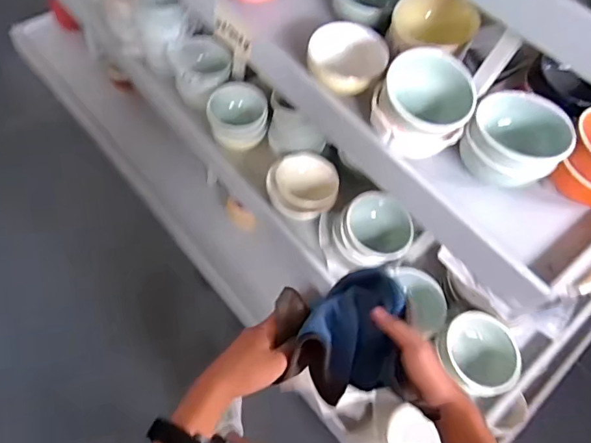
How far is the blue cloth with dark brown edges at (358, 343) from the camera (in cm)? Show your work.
Edges: (276, 381), (409, 382)
True span ≈ 15.8 cm
Span in the image = √((409 - 276)² + (382 - 381)²) = 133 px
Focal length ≈ 450 px
Distance from the camera = focal length · true span / span in the image = 450 · 15.8 / 133 = 53.5 cm
